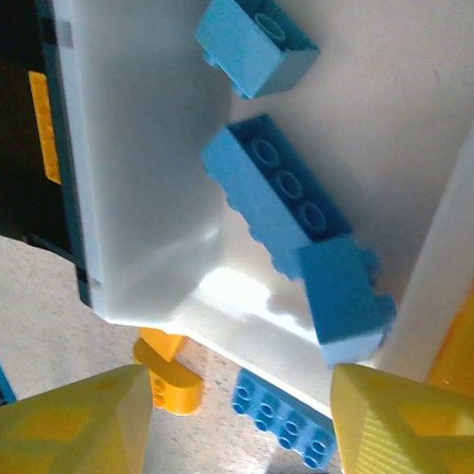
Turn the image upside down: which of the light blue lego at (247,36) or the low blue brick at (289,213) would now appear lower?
the light blue lego
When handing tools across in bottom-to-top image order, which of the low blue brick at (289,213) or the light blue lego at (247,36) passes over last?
the light blue lego
